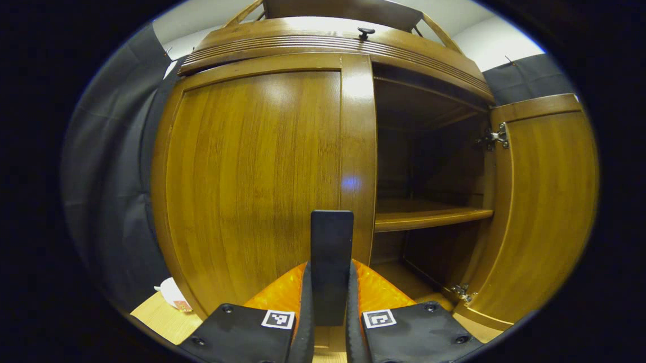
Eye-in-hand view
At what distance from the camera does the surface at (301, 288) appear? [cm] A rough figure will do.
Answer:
10 centimetres.
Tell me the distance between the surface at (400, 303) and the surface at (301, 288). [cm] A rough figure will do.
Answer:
6 centimetres.
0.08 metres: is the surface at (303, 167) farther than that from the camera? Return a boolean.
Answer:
True
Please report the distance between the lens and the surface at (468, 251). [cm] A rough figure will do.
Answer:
27 centimetres.
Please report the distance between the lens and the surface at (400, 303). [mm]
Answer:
70 millimetres.
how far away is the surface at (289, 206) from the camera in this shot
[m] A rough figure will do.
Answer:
0.17 metres.
